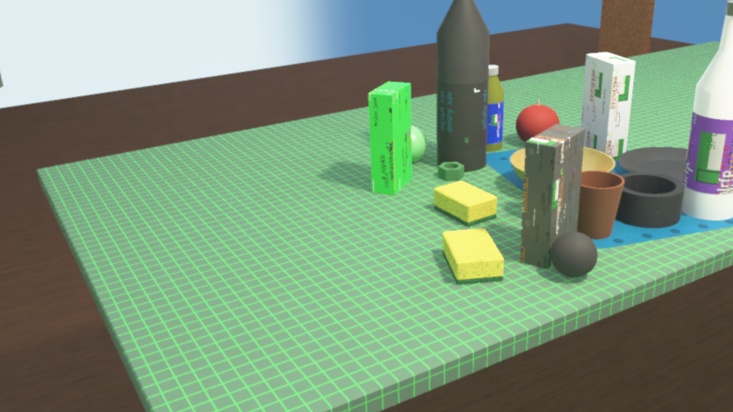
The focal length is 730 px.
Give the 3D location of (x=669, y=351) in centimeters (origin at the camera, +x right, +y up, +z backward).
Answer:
(84.5, -40.5, -201.4)

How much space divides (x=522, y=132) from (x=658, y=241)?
1.395 ft

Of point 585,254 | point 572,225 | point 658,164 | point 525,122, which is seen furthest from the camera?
point 525,122

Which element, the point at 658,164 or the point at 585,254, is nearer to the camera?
the point at 585,254

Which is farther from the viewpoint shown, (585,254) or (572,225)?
(572,225)

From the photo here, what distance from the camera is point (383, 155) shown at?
1.15m

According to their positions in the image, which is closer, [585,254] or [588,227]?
[585,254]

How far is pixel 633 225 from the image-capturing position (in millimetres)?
1030

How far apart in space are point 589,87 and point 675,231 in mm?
376

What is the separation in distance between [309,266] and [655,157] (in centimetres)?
67.9

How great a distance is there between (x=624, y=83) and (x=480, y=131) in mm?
258

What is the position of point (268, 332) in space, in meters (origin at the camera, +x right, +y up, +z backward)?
(-0.110, -0.142, -0.814)

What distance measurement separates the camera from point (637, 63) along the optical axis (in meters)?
1.98

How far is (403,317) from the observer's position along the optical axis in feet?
2.73

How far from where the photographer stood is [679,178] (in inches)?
46.54

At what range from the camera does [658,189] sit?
1.08m

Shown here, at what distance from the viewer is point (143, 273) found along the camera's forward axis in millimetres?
959

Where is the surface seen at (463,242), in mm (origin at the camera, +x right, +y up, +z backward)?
(125, -47, -931)

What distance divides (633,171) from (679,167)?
9.6 centimetres

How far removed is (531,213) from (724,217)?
1.091 ft

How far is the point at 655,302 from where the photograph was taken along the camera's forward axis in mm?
2254

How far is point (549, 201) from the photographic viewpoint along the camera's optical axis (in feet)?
2.91

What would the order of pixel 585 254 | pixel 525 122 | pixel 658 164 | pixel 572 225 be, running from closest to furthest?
1. pixel 585 254
2. pixel 572 225
3. pixel 658 164
4. pixel 525 122
